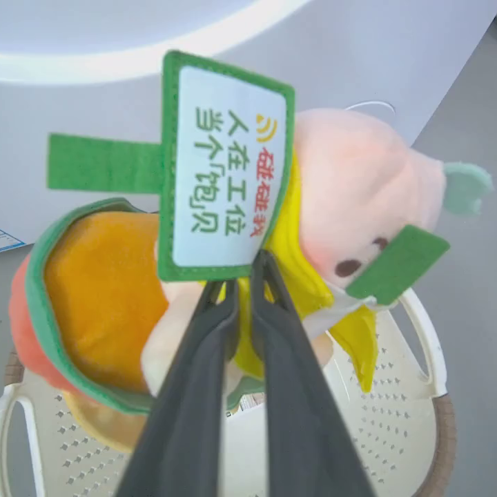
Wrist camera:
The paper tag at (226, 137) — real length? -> 52 mm
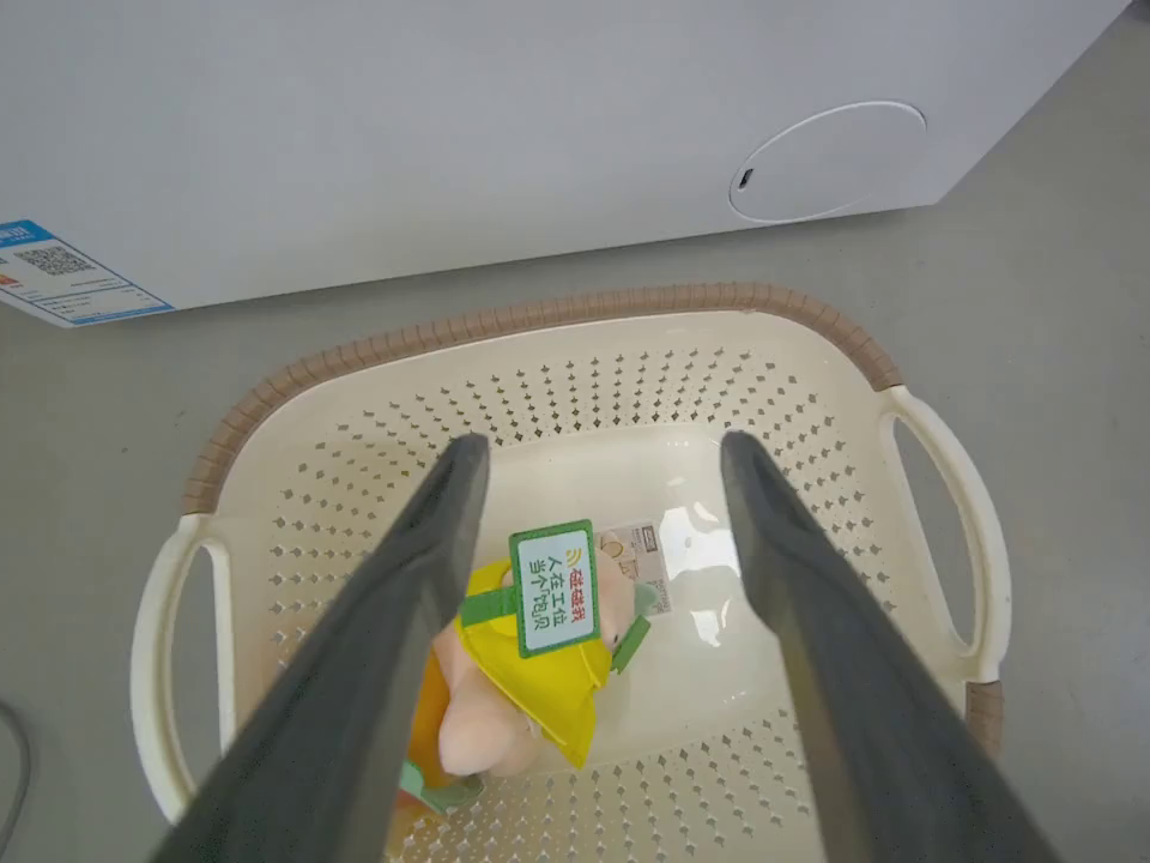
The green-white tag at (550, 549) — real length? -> 50 mm
